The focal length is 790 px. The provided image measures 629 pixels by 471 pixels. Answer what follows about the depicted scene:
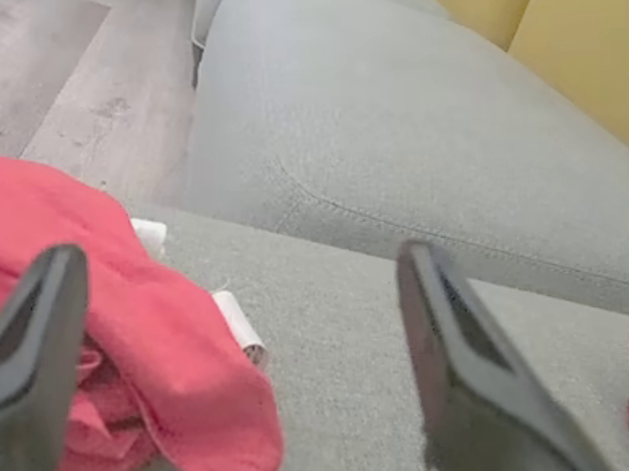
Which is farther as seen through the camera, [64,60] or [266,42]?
[64,60]

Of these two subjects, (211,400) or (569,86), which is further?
(569,86)

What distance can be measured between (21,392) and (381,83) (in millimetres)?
838

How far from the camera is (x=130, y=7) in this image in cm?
235.5

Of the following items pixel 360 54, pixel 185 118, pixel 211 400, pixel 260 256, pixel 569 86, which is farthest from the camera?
pixel 185 118

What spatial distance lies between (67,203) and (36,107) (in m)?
1.266

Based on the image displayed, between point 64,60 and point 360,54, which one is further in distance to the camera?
point 64,60

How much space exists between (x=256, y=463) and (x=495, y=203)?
0.495 metres

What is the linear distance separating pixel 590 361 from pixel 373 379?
0.481 ft

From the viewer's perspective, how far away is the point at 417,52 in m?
1.098

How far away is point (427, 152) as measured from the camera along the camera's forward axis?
737 millimetres

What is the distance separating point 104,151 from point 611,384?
1121 millimetres

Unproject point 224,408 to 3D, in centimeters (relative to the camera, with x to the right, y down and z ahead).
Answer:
(-2.8, 5.4, 24.6)

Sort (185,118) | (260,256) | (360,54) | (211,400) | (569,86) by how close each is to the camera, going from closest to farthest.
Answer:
(211,400) → (260,256) → (360,54) → (569,86) → (185,118)

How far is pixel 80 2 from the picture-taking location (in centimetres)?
220.2

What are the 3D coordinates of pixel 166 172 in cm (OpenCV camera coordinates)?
(-26.5, -11.2, 139.0)

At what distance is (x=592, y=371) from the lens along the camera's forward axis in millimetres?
412

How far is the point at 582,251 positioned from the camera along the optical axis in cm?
69.5

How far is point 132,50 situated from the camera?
1969mm

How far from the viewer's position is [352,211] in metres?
0.639

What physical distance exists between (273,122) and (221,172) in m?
0.075

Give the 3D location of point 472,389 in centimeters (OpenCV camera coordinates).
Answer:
(1.5, 1.5, 8.1)

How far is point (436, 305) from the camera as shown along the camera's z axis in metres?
0.093
